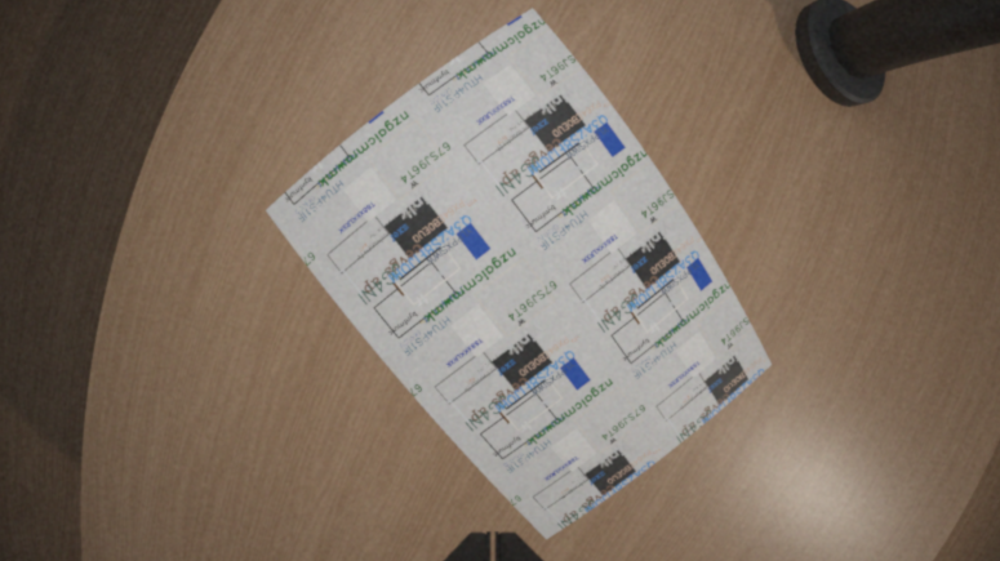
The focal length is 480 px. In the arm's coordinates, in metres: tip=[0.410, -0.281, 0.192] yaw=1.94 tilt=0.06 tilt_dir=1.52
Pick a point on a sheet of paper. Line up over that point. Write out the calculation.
Sheet of paper: pixel (527, 274)
Spot straight below the gripper: (473, 335)
Gap right in the picture ≈ 0.033 m
Gap up in the picture ≈ 0.036 m
Picture right, in the arm's axes = (cos(yaw), sin(yaw)) = (cos(1.94), sin(1.94)) = (-0.361, 0.933)
Picture up, in the arm's axes = (-sin(yaw), cos(yaw)) = (-0.933, -0.361)
Move = gap right × picture right + gap up × picture up = 0.033 × (-0.361, 0.933) + 0.036 × (-0.933, -0.361) = (-0.046, 0.018) m
New position = tip + move = (0.410, -0.281) + (-0.046, 0.018) = (0.364, -0.263) m
Length of the move = √((-0.046)² + 0.018²) = 0.049 m
Lined up before the move (within 0.02 m)? 0.049 ≥ 0.02, so no
